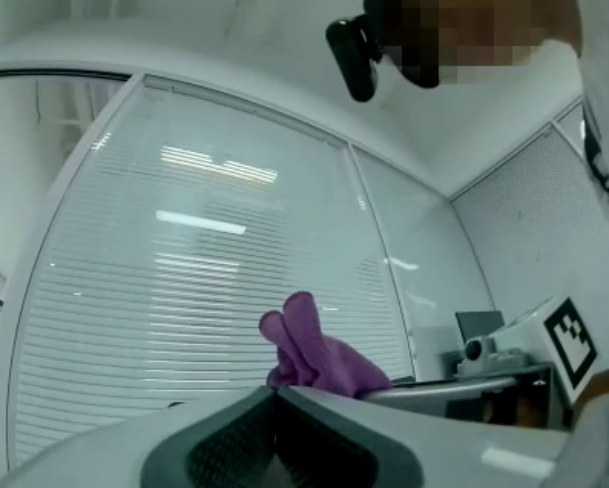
how far away is the point at (194, 327) from the camera in this shot
[A] 5.8 centimetres
[B] 24.8 centimetres
[C] 51.2 centimetres
[D] 12.0 centimetres
-> C
I'd like the distance from the camera to the point at (470, 169).
[A] 638.0 centimetres
[B] 298.1 centimetres
[C] 436.1 centimetres
[D] 203.8 centimetres
-> D
Okay, the point at (378, 238) versus the point at (321, 273): which one's closer to the camera?
[A] the point at (321, 273)
[B] the point at (378, 238)
-> A
Guess how far the point at (166, 187) is from the lens.
[A] 18.7 centimetres
[B] 35.4 centimetres
[C] 9.9 centimetres
[D] 66.9 centimetres
-> D
Tell me the distance between the point at (465, 229) and the point at (378, 238).
[A] 145.3 centimetres
[B] 255.3 centimetres
[C] 82.7 centimetres
-> A
Find the distance between the point at (465, 229) and the camera.
[A] 200.5 centimetres
[B] 310.1 centimetres
[C] 129.6 centimetres
-> A
the depth at the point at (289, 163)?
[A] 106.8 centimetres
[B] 59.1 centimetres
-> A
